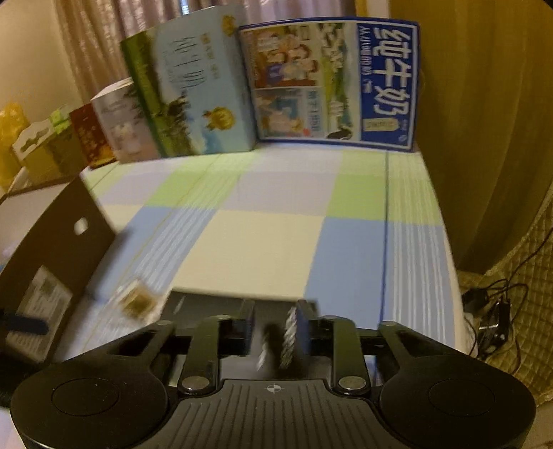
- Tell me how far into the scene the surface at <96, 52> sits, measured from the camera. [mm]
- From where the picture was taken, the surface at <96, 52> is about 1189 millimetres away.
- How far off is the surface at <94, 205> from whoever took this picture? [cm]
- The distance between the lens and the surface at <94, 205> is 30.4 centimetres.
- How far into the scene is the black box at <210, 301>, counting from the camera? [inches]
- The black box at <210, 301> lies at roughly 7.9 inches from the camera.
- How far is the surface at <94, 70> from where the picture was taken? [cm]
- From the lens, the surface at <94, 70> is about 129.0 centimetres away.
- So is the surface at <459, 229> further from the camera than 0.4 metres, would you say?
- yes
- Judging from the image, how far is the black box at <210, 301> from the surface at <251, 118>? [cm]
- A string stretched from the black box at <210, 301> to the surface at <251, 118> would measure 34.9 centimetres.
